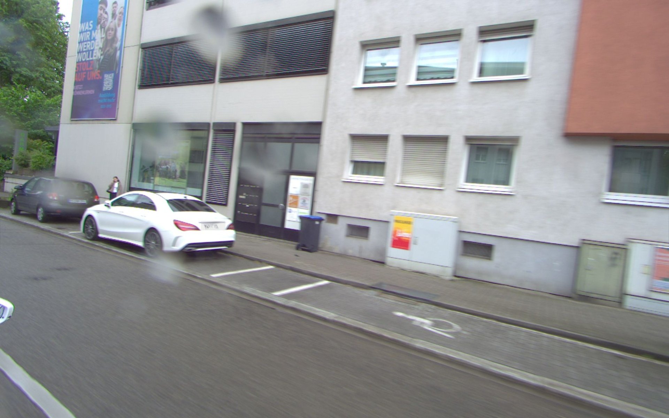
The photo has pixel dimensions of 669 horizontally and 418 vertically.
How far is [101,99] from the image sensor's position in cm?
1690

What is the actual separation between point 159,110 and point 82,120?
5959 mm

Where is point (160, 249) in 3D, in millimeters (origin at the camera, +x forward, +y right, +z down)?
(7374, -3774, 649)

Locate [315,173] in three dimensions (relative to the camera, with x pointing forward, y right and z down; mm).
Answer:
(11396, -682, -1424)

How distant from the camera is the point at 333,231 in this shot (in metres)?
10.8

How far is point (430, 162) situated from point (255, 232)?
21.4 feet

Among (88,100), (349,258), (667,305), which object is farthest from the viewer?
(88,100)

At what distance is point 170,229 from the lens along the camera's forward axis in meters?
7.31

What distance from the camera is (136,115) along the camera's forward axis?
51.5 ft

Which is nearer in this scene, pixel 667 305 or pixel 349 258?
pixel 667 305

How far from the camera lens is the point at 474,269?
29.1 ft

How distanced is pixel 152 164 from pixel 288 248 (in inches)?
414

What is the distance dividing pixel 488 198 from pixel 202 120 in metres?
11.0

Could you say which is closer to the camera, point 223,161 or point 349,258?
point 349,258

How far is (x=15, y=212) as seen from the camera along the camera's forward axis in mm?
12309

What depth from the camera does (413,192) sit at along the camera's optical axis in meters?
9.62

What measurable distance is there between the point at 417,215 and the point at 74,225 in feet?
35.9

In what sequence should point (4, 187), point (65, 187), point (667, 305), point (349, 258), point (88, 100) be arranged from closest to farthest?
point (667, 305)
point (349, 258)
point (65, 187)
point (88, 100)
point (4, 187)

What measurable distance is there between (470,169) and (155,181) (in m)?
13.0

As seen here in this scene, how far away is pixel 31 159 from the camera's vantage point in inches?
772

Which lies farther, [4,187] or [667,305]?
[4,187]

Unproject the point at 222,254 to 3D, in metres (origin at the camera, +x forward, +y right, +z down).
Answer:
(8.85, -2.93, 0.91)

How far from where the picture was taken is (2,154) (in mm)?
24381
